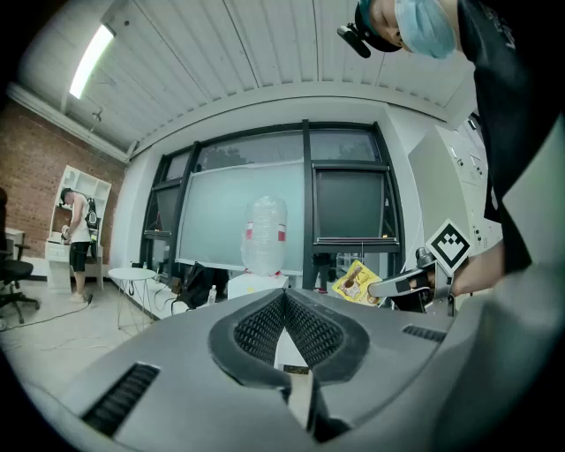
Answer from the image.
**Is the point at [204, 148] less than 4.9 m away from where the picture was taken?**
Yes

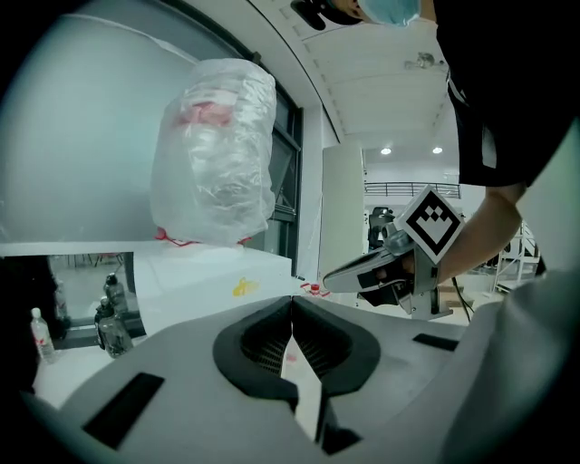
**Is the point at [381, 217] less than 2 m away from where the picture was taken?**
No

